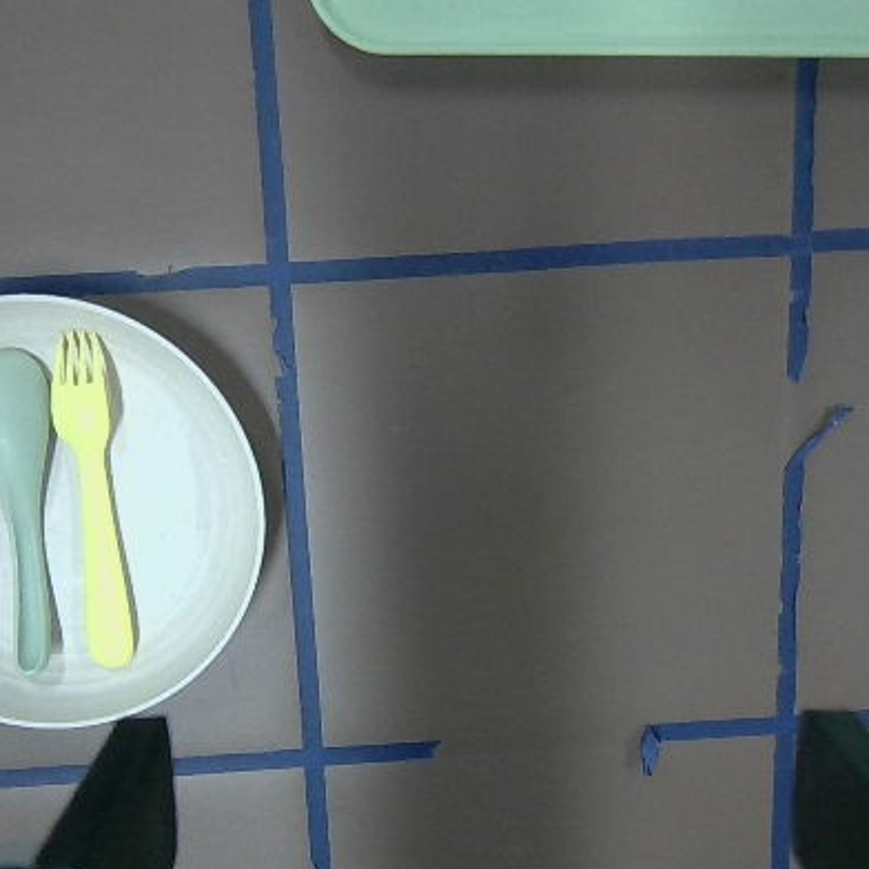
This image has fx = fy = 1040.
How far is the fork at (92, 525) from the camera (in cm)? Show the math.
Real size: about 15.6 cm
Edge pixels: (73, 331), (107, 666)
Apparent size = sqrt((107 - 73)^2 + (666 - 331)^2) = 337 px
Depth = focal length * real size / apparent size = 1040 * 15.6 / 337 = 48.1 cm
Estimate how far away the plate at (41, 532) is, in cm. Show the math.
Real size: about 20.3 cm
Edge pixels: (41, 298), (41, 726)
Apparent size = 726 - 298 = 428 px
Depth = focal length * real size / apparent size = 1040 * 20.3 / 428 = 49.3 cm
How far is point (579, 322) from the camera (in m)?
0.473
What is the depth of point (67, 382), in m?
0.459
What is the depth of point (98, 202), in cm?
45.4
